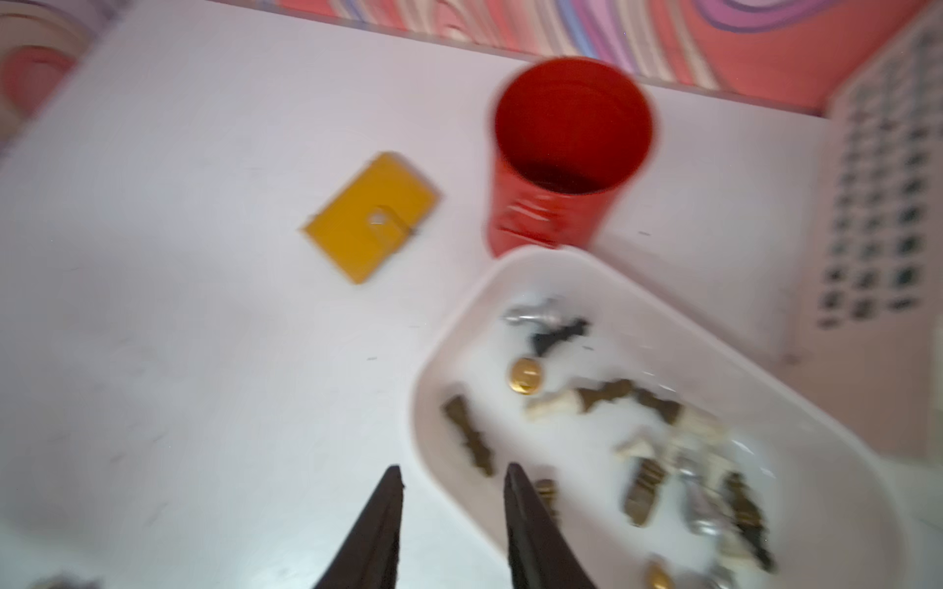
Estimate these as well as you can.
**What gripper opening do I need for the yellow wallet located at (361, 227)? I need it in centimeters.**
10.6 centimeters

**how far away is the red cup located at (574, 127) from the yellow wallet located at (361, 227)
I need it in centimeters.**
18.8 centimeters

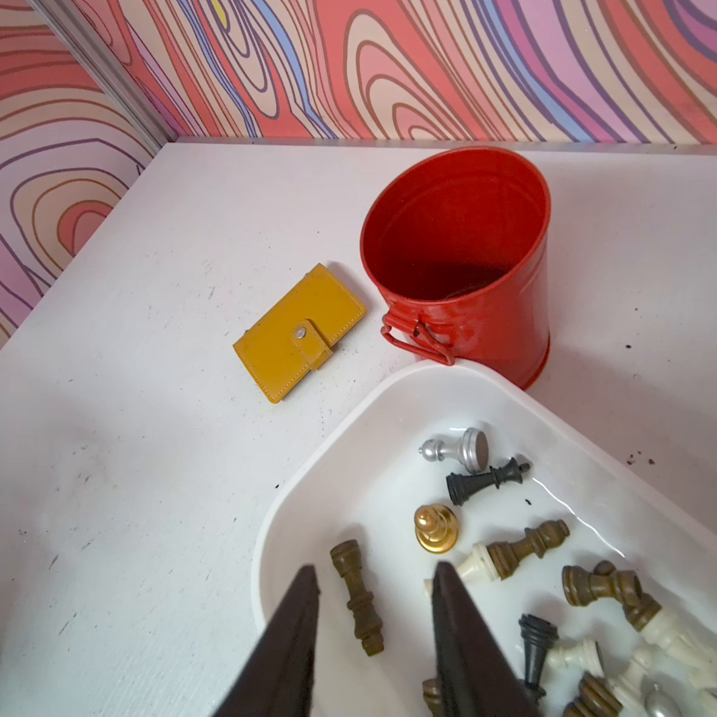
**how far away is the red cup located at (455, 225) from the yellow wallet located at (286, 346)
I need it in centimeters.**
17.1 centimeters

